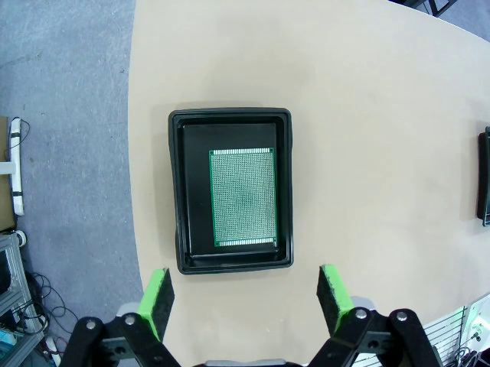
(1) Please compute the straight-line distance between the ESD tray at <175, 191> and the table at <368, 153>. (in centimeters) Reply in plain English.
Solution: A string stretched from the ESD tray at <175, 191> to the table at <368, 153> would measure 26.2 cm.
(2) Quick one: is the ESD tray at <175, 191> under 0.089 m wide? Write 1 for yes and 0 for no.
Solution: 0
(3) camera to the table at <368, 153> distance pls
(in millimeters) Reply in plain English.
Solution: In camera coordinates, the table at <368, 153> has a depth of 359 mm.
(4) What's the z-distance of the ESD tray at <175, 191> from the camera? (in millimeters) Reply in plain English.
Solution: The ESD tray at <175, 191> sits 299 mm from the camera.
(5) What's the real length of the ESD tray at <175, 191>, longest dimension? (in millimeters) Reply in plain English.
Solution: The physical length of the ESD tray at <175, 191> comes to roughly 191 mm.
